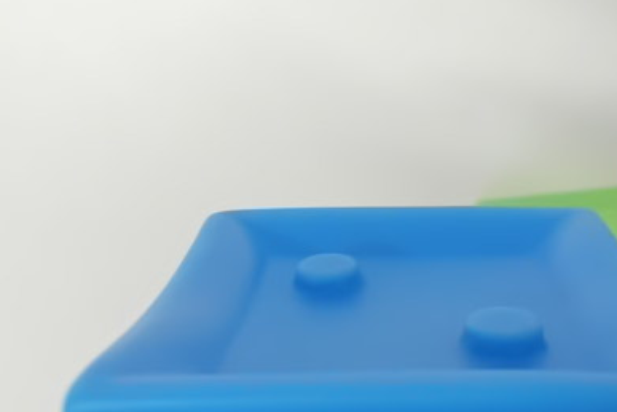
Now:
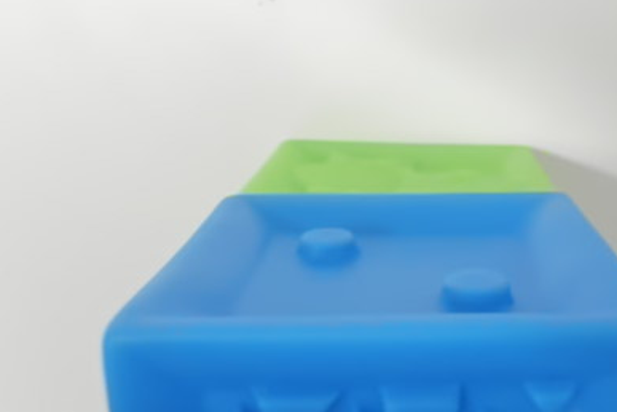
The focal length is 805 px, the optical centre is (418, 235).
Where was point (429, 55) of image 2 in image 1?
[568, 135]
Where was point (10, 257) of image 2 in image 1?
hidden
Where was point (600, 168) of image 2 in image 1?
out of view
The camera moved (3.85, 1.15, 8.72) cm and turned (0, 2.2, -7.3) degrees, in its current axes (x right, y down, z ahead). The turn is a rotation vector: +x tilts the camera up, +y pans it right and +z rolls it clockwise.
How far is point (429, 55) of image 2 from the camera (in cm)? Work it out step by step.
In image 1: (568, 135)
Lens distortion: small
With the camera's turn undone = (568, 135) rotated by (0, -2.2, 7.3) degrees = (548, 153)
Shift in x = 548 - 429 = 119 px
Pixels from centre = 548 - 418 = 130 px
Depth = (focal length * move right - pixels from centre * move ahead) / shift = (805 * 3.85 - 130 * 8.72) / 119 = (3099.25 - 1133.6) / 119 = 1965.65 / 119 = 16.5 cm
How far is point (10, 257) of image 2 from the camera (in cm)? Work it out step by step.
In image 1: hidden, so can't triangulate
Depth by eye: about 17.9 cm
